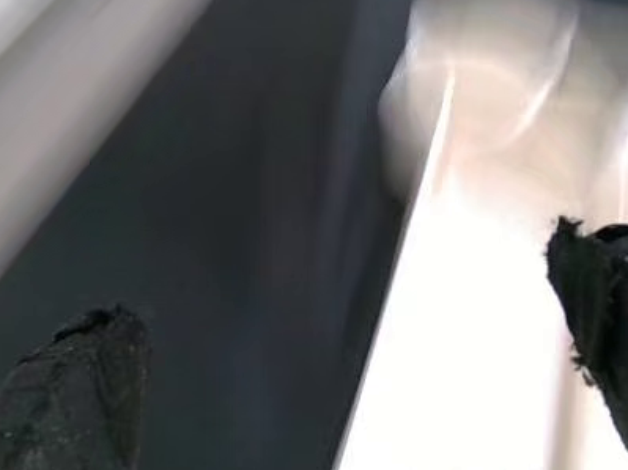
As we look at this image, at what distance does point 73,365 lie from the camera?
3.03 inches

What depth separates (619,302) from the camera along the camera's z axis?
85 millimetres

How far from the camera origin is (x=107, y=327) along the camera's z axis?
89mm

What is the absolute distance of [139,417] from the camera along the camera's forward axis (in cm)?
10.1

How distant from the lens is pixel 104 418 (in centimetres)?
8.3
